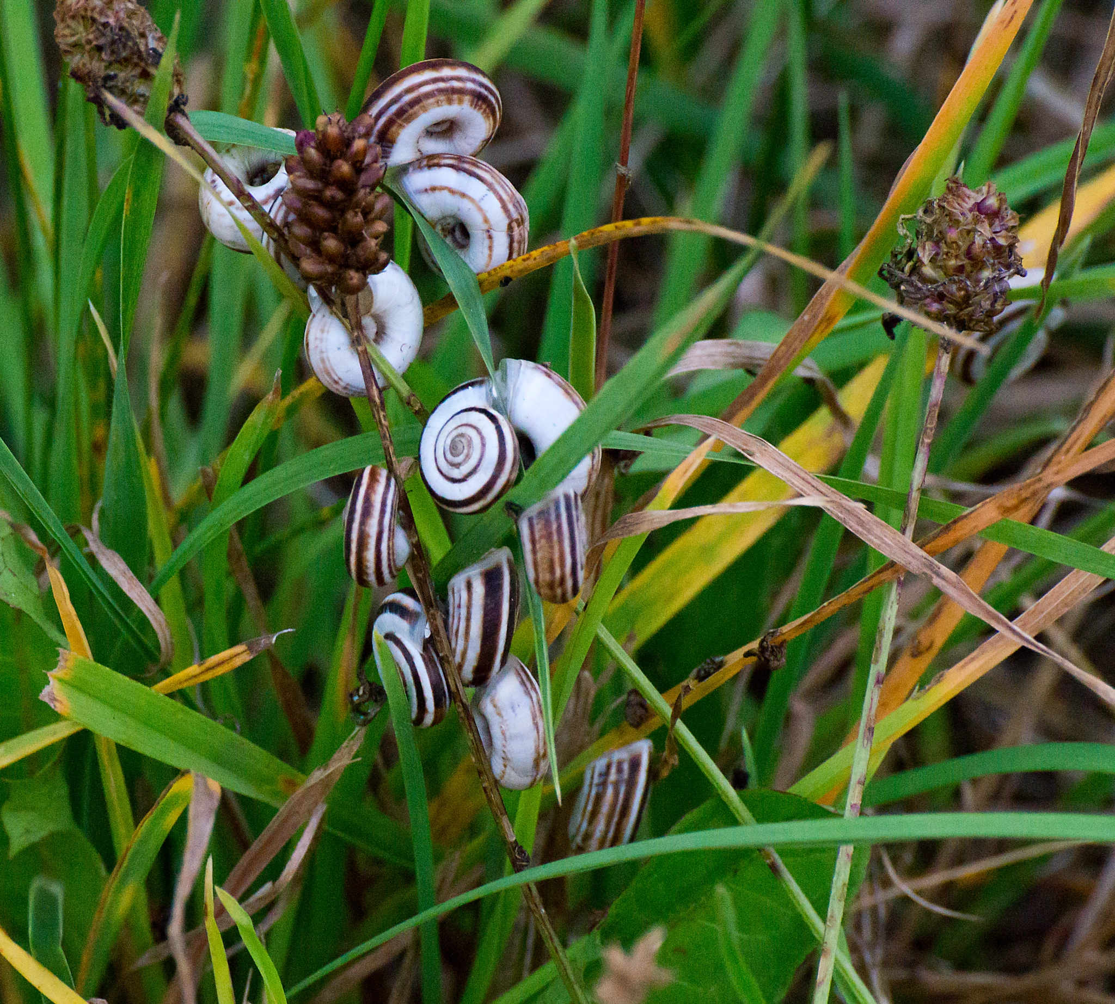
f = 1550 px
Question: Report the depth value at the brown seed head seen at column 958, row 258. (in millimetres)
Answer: 201 millimetres

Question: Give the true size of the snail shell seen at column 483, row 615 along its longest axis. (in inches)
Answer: 0.7 inches

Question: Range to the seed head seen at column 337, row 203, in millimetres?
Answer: 183 millimetres

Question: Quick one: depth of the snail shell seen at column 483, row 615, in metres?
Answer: 0.194 metres

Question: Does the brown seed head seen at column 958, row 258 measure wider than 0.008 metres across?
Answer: Yes

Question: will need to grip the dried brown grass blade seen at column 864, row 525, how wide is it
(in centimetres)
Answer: 0.3 centimetres

